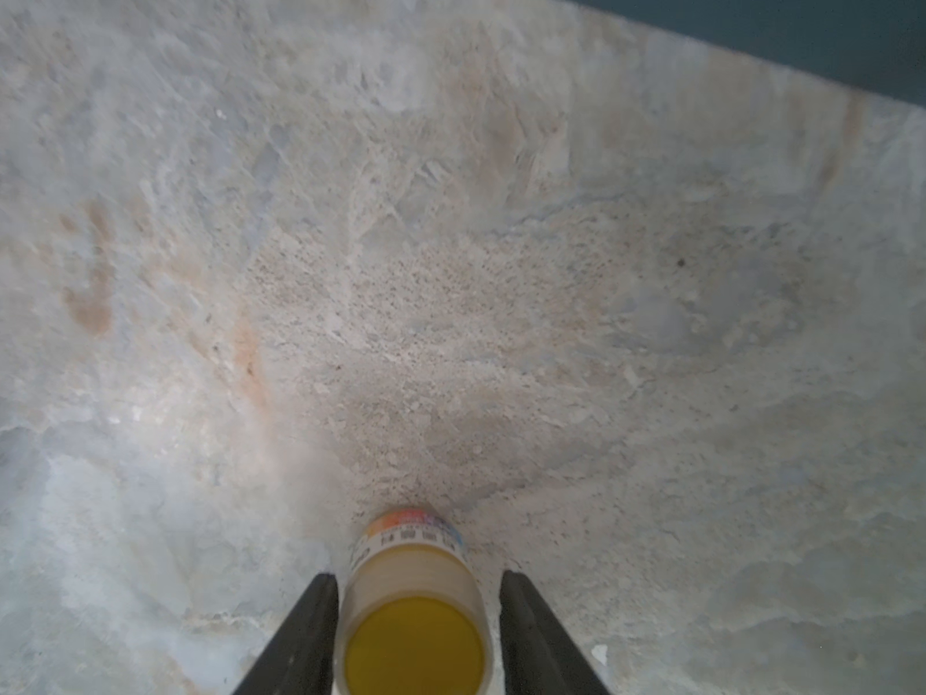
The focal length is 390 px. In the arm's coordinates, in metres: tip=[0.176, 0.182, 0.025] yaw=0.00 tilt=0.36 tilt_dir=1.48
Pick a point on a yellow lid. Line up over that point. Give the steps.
Yellow lid: pixel (414, 608)
Where the gripper would land: (421, 588)
Error right in the image ≈ -0.002 m
Error up in the image ≈ 0.008 m (measured in the arm's xy plane; from this camera angle, the point appears below the landing spot)
Image right, in the arm's axes = (cos(yaw), sin(yaw)) = (cos(0.00), sin(0.00)) = (1.000, 0.000)
Image up, in the arm's axes = (-sin(yaw), cos(yaw)) = (0.000, 1.000)
Move = error right · image right + error up · image up = -0.002 · (1.000, 0.000) + 0.008 · (0.000, 1.000) = (-0.002, 0.008) m
Target = tip + move = (0.176, 0.182) + (-0.002, 0.008) = (0.174, 0.190) m
Length of the move = √((-0.002)² + 0.008²) = 0.008 m
Lined up to begin with (within 0.02 m)? 0.008 < 0.02, so yes
